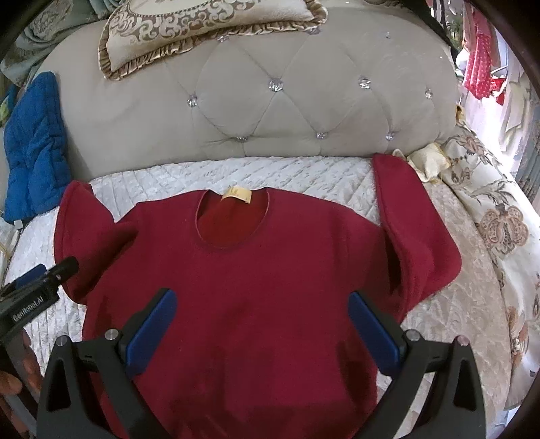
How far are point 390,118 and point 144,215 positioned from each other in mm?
471

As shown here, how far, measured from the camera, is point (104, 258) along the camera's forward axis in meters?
0.209

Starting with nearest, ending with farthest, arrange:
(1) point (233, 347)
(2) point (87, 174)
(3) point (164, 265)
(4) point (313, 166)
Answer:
(1) point (233, 347) < (3) point (164, 265) < (4) point (313, 166) < (2) point (87, 174)

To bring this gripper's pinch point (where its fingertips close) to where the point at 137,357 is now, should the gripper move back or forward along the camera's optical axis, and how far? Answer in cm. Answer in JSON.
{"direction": "back", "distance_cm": 6.8}

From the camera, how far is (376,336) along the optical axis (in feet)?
0.239

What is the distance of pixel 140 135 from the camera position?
0.373 m

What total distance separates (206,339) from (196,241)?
118 mm

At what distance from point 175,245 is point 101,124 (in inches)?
16.71

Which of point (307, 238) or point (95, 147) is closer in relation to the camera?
point (307, 238)

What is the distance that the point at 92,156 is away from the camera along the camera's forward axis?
415 mm

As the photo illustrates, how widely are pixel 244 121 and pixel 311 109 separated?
124 millimetres

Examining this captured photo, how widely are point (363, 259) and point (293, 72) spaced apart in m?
0.311

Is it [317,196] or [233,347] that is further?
[317,196]

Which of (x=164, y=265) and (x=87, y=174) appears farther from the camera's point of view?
(x=87, y=174)

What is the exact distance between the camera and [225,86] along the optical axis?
0.980ft

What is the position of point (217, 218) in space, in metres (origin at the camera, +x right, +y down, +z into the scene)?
(-0.056, -0.014, 0.260)

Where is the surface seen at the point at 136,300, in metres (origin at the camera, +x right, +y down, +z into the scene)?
(-0.131, 0.073, 0.179)

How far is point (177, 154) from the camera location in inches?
15.73

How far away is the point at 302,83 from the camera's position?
282 millimetres

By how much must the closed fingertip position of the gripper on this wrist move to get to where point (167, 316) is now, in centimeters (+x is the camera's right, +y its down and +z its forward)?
(-5.1, 0.9, -3.4)

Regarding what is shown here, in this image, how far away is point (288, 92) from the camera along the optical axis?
29.5cm

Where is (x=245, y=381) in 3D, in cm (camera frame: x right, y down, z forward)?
(-1.3, 12.7, 13.9)

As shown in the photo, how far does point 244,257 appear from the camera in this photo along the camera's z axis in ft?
0.739

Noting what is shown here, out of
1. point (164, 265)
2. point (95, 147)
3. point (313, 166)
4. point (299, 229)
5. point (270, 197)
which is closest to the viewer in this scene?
point (164, 265)

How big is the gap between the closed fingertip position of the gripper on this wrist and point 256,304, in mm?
68

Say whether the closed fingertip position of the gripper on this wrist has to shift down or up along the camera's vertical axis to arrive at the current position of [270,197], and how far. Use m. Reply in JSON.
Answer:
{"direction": "up", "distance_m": 0.081}

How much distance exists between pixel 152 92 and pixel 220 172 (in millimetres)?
238
